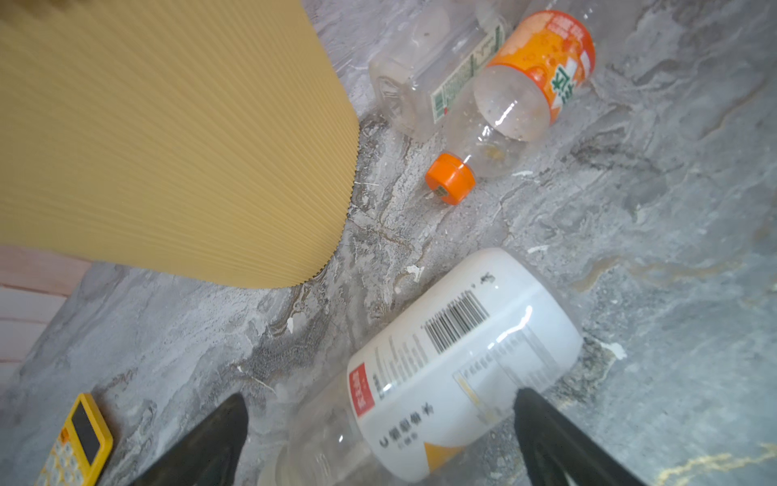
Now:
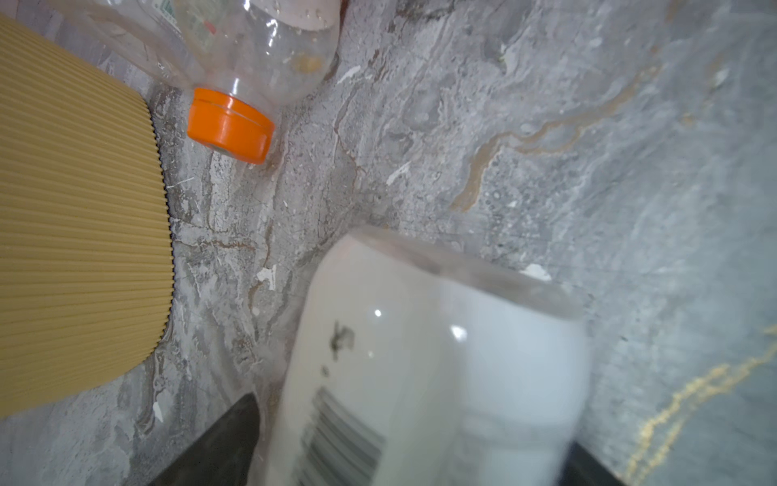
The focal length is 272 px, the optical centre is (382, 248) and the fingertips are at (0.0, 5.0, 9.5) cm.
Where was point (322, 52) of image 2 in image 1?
[508, 152]
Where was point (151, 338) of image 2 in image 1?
[306, 273]
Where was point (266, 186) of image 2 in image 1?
[435, 215]
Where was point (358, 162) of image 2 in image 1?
[511, 229]
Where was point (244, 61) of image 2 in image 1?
[466, 141]
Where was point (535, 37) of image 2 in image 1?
[662, 210]
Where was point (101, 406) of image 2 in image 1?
[242, 302]
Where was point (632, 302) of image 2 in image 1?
[678, 393]
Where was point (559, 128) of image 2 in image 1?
[662, 270]
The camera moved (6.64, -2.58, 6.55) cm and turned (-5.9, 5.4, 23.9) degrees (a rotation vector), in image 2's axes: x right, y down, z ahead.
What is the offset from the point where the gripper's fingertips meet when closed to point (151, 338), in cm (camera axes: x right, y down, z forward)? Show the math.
Match in image 1: (306, 273)
Lens distortion: small
Corrected for the turn = (306, 273) rotated by (5.9, -5.4, -23.9) degrees = (291, 281)
Parallax in x = 291 - 151 = 140 px
Pixels from centre = 291 - 382 = -91 px
Depth = (focal length × move right - pixels from centre × move ahead) / parallax = (272 × 6.64 - (-91) × 6.55) / 140 = (1806.08 - (-596.05)) / 140 = 2402.13 / 140 = 17.2 cm
Right of the camera ≈ -14.6 cm
Down from the camera ≈ 5.3 cm
Offset = (right, down, depth) - fingertips = (-14.6, 5.3, 17.2) - (0.0, 5.0, 9.5) = (-14.6, 0.3, 7.7) cm
Would closing now pinch that exact spot? no
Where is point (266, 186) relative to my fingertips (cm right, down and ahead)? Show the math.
Match in image 1: (435, 215)
Lens distortion: small
Corrected for the turn = (435, 215) rotated by (5.9, -5.4, -23.9) degrees = (387, 174)
Parallax in x = 387 - 266 = 121 px
Pixels from centre = 387 - 382 = 5 px
Depth = (focal length × move right - pixels from centre × move ahead) / parallax = (272 × 6.64 - 5 × 6.55) / 121 = (1806.08 - 32.75) / 121 = 1773.33 / 121 = 14.7 cm
Right of the camera ≈ -6.2 cm
Down from the camera ≈ -3.1 cm
Offset = (right, down, depth) - fingertips = (-6.2, -3.1, 14.7) - (0.0, 5.0, 9.5) = (-6.2, -8.1, 5.2) cm
Would closing now pinch that exact spot? no
